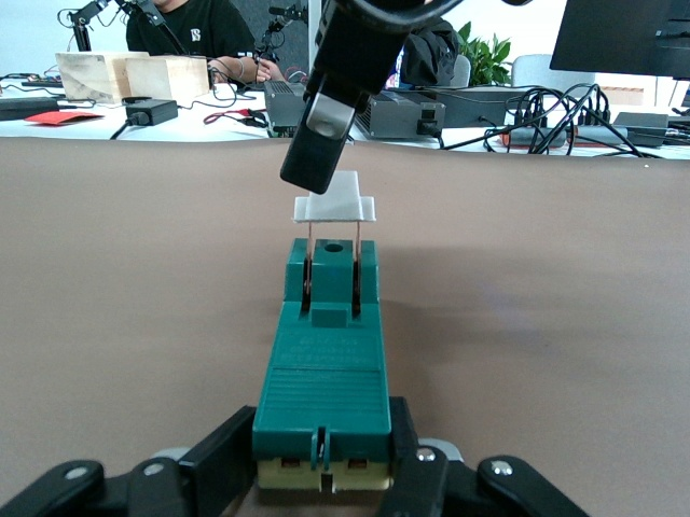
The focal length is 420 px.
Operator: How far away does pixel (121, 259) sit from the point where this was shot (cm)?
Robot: 27.5 cm.
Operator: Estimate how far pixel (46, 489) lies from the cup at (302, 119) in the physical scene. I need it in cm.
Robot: Cup not visible.
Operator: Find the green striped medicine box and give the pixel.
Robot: No green striped medicine box in view.
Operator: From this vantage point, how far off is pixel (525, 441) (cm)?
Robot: 15.7 cm.
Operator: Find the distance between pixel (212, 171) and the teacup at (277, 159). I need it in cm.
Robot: No teacup in this image.
